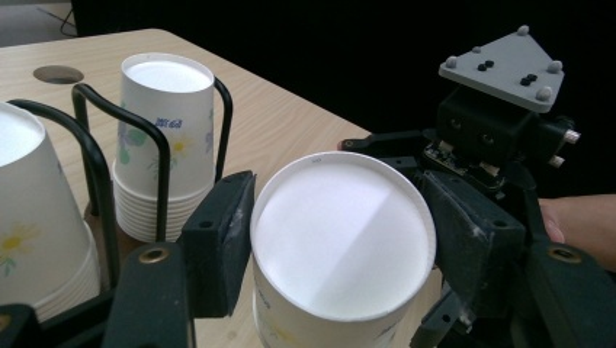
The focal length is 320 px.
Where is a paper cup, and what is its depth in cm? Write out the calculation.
Position in the image: (343, 237)
Endpoints: (253, 250), (435, 250)
Size in the image = 435 − 253 = 182 px
Actual size ≈ 4.7 cm
Distance from the camera = focal length × actual size ÷ size in the image = 320 × 4.7 ÷ 182 = 8.3 cm
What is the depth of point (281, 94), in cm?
54.2
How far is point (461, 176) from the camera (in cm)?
18.4
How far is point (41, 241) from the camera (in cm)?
14.0
